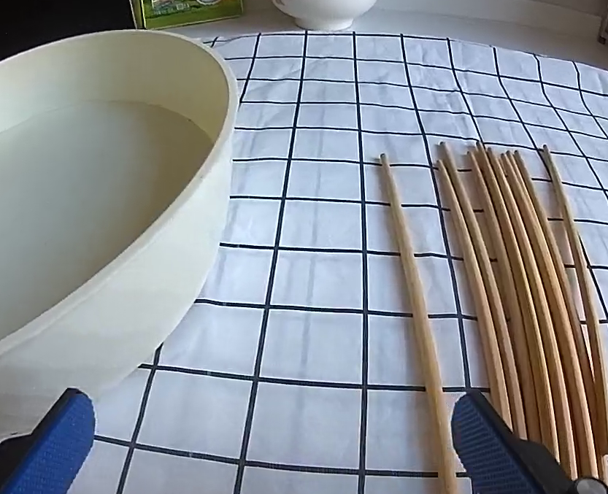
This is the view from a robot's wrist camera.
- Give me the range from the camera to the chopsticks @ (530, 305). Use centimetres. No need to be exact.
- That's 21 cm.
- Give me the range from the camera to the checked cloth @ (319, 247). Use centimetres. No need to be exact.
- That's 24 cm.
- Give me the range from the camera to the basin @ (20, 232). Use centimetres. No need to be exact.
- That's 22 cm.
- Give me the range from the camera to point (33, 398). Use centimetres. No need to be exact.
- That's 13 cm.
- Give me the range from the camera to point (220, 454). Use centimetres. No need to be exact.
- That's 16 cm.
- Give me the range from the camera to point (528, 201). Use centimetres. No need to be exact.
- That's 26 cm.
